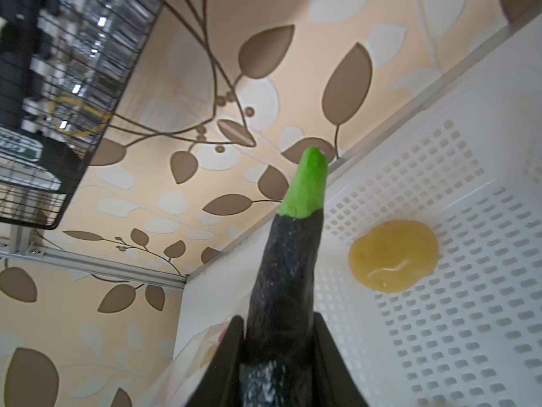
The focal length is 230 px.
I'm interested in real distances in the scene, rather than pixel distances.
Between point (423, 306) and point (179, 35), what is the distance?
1.341ft

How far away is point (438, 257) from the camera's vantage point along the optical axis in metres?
0.22

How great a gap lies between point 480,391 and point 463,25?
1.274 feet

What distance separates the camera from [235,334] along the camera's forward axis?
2.78 inches

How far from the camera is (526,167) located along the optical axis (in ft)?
0.64

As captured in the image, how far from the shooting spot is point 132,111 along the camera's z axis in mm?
349

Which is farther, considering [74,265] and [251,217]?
[74,265]

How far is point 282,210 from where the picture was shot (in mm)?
84

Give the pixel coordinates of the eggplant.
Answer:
(287, 275)

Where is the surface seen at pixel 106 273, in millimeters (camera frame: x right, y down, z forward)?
(-491, 194, 695)

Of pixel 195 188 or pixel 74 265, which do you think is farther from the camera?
pixel 74 265

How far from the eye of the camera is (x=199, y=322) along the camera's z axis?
2.000 ft

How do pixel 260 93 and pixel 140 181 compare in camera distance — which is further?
pixel 140 181

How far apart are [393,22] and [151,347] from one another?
35.46 inches

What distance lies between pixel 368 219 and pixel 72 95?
0.29 metres

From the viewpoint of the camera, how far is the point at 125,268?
28.39 inches

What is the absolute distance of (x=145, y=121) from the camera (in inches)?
14.25

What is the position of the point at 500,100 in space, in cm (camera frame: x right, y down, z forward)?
(18.1, -7.6, 17.3)
